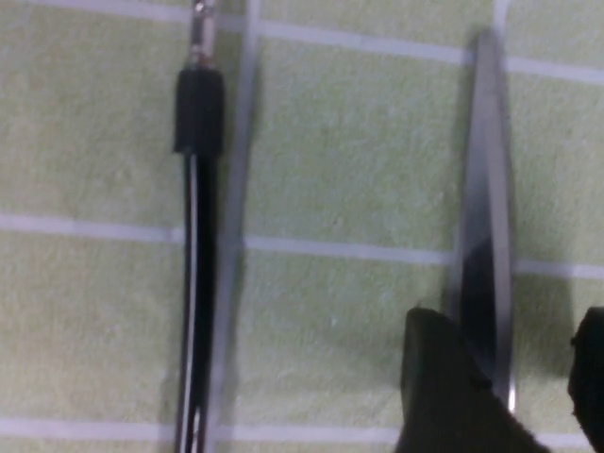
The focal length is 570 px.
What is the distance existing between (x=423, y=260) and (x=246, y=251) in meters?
0.038

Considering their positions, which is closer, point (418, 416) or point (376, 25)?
point (418, 416)

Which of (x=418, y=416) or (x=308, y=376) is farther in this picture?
(x=308, y=376)

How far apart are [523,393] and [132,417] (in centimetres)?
8.5

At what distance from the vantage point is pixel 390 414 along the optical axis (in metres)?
0.127

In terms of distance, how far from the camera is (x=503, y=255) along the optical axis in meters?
0.121

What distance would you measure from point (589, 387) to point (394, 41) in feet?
0.251

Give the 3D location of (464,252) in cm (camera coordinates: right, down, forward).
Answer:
(3.6, 0.3, 12.3)

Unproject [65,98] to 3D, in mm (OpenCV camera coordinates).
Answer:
(-43, -26, 106)

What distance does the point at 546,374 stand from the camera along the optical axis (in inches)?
5.14

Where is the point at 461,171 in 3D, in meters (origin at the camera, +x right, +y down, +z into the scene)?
(0.034, -0.014, 0.120)

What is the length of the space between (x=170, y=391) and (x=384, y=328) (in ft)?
0.153

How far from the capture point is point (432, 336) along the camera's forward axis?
0.319 ft

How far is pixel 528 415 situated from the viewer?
0.132 meters

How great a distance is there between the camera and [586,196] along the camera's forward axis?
0.411 ft

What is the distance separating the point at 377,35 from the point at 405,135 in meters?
0.020

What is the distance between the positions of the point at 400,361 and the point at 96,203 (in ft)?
0.233

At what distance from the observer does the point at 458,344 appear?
94mm

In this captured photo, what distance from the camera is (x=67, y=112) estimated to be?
10.7 centimetres

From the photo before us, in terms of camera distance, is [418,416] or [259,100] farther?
[259,100]

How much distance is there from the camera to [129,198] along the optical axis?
0.363ft
